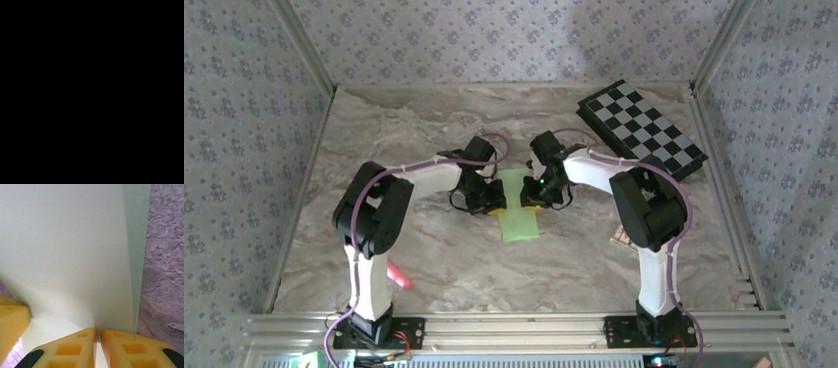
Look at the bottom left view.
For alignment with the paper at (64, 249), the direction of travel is left.
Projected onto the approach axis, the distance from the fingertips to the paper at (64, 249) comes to 0.8 centimeters.
